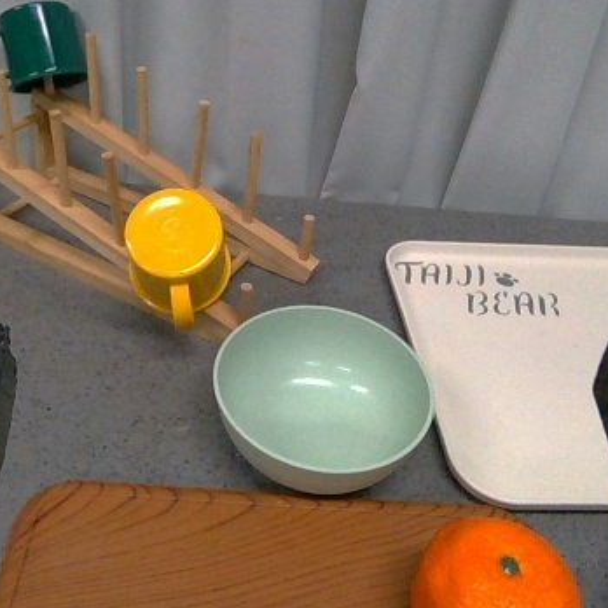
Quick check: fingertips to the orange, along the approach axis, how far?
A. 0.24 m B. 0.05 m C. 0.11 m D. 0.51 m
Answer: C
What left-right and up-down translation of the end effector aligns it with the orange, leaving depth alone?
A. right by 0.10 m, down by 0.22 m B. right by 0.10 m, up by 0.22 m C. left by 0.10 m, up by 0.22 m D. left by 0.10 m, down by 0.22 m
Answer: A
